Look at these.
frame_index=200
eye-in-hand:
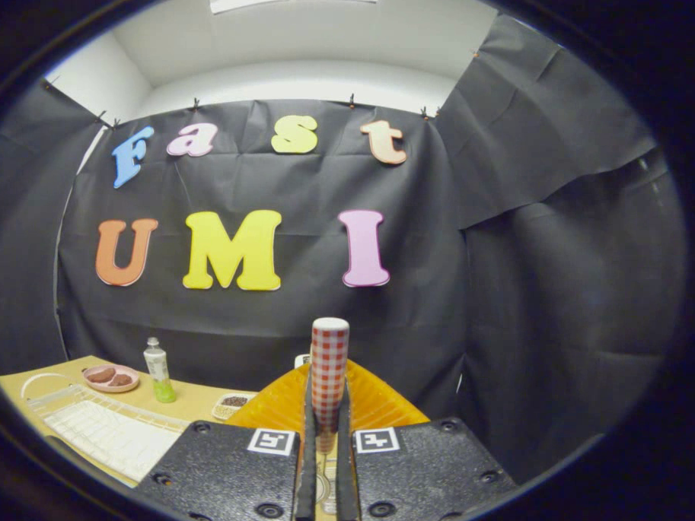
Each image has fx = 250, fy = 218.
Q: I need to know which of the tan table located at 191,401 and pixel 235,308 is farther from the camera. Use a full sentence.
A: Of the tan table located at 191,401 and pixel 235,308, the more remote from the camera is pixel 235,308.
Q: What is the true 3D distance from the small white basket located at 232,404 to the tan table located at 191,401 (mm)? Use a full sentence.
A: The estimated distance from the tan table located at 191,401 to the small white basket located at 232,404 is 123 mm.
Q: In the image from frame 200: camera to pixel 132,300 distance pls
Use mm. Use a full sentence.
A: The camera is separated from pixel 132,300 by 610 mm.
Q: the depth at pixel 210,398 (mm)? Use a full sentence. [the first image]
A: By my estimate, pixel 210,398 is 499 mm from the camera.
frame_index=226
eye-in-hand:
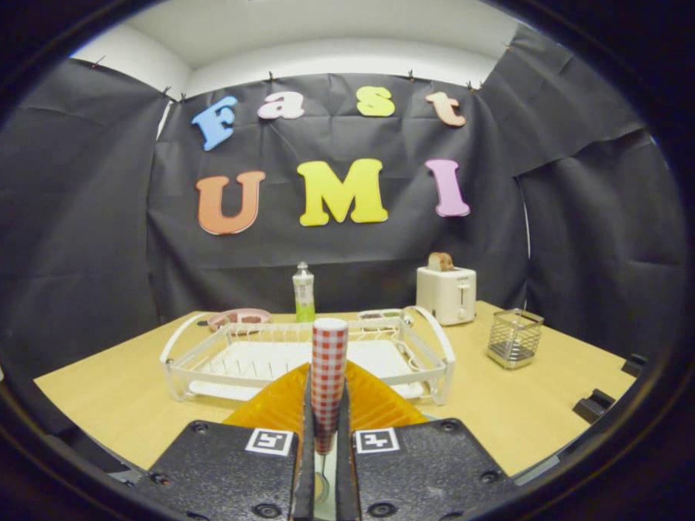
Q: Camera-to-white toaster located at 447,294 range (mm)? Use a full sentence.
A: The image puts the white toaster located at 447,294 at a depth of 628 mm.
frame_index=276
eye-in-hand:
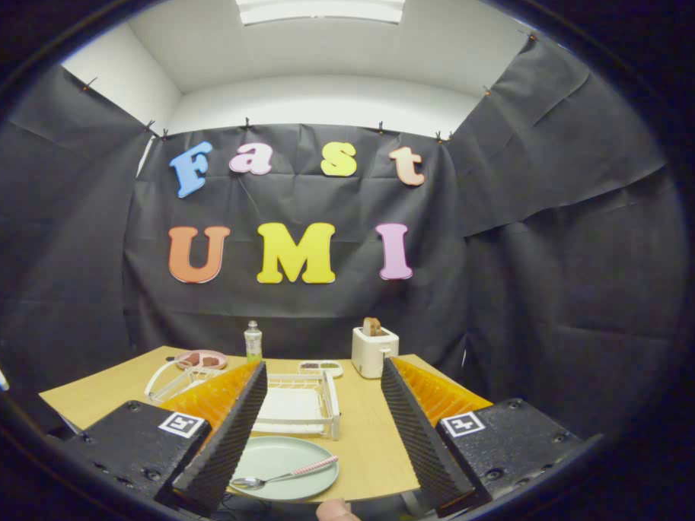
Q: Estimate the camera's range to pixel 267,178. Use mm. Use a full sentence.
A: Pixel 267,178 sits 1098 mm from the camera.
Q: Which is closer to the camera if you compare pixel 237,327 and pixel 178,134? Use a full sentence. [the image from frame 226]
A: Of pixel 237,327 and pixel 178,134, the shallower in depth is pixel 237,327.
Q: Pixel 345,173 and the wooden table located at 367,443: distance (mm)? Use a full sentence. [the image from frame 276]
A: From pixel 345,173 to the wooden table located at 367,443 it is 1245 mm.
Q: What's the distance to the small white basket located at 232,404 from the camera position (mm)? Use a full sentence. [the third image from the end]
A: The range from the camera to the small white basket located at 232,404 is 473 mm.
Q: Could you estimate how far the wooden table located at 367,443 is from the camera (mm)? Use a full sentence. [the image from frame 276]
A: The wooden table located at 367,443 has a depth from the camera of 343 mm.
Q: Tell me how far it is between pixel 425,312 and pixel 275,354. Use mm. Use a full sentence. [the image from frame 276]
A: The Euclidean distance from pixel 425,312 to pixel 275,354 measures 736 mm.
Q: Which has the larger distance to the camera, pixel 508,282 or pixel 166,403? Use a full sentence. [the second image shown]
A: Of pixel 508,282 and pixel 166,403, the camera is farther from pixel 508,282.
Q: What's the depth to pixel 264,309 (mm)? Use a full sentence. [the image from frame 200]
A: Looking through the camera, pixel 264,309 is about 737 mm away.
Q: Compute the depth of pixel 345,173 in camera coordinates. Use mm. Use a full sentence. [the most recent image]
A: The depth of pixel 345,173 is 1186 mm.
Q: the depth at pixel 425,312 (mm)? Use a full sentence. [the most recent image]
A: Pixel 425,312 sits 1136 mm from the camera.
